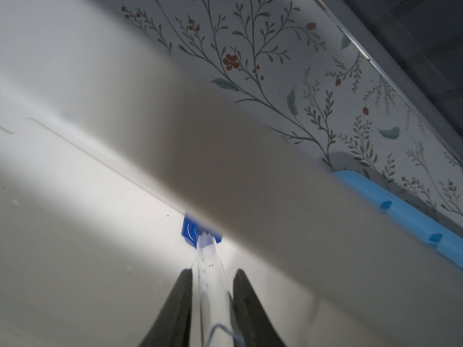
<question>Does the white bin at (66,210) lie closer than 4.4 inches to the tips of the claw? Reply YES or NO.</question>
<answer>NO.</answer>
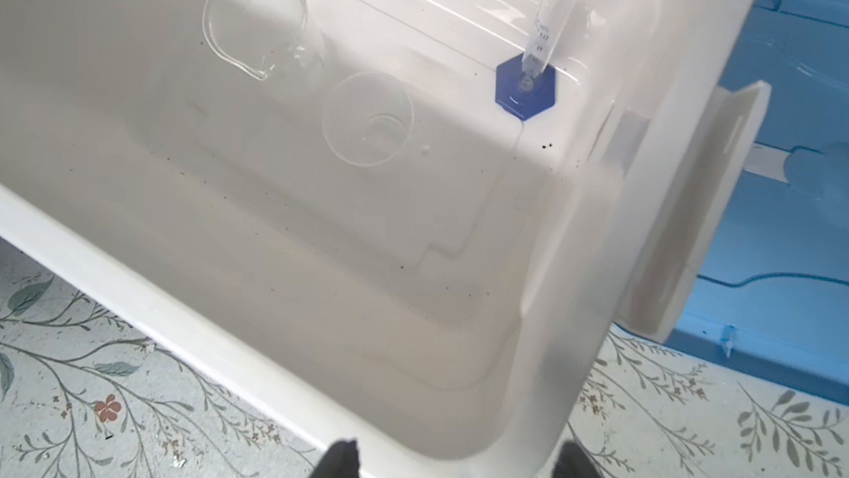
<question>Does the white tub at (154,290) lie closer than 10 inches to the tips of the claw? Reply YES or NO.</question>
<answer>YES.</answer>
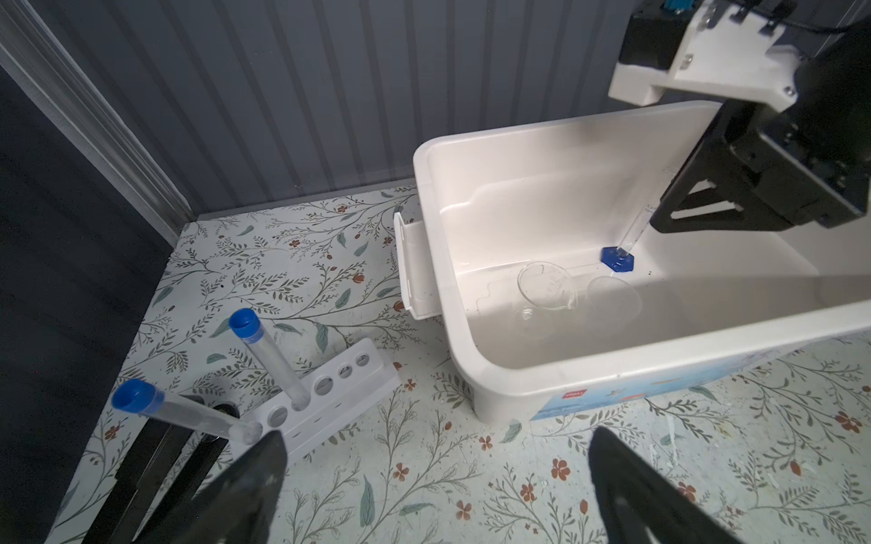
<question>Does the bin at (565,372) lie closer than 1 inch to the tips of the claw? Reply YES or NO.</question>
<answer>NO.</answer>
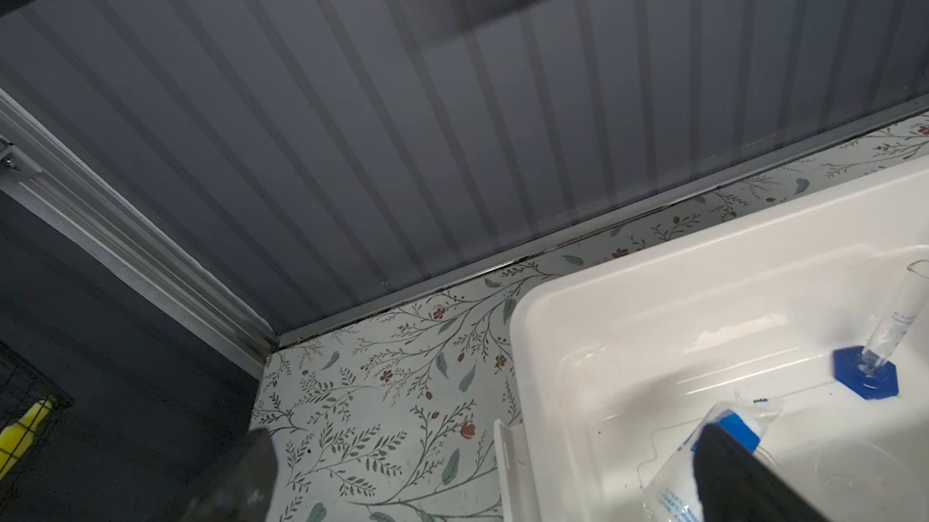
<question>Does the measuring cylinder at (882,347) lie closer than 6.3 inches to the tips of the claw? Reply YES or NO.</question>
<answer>NO.</answer>
